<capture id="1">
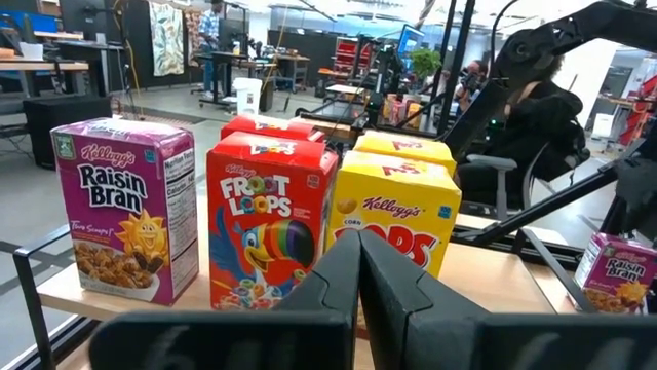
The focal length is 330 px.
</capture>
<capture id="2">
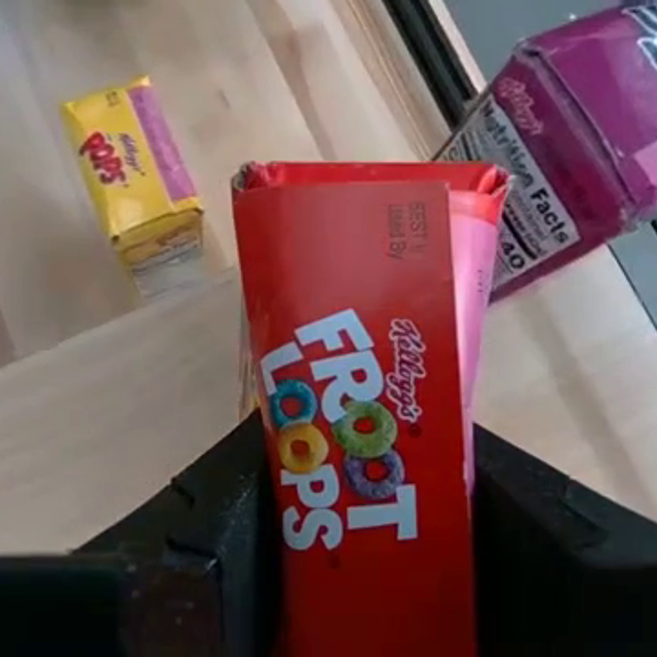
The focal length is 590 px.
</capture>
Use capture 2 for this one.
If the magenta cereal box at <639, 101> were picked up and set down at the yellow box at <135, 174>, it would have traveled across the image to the left.
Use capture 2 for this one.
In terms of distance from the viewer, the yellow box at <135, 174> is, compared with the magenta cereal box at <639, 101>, farther.
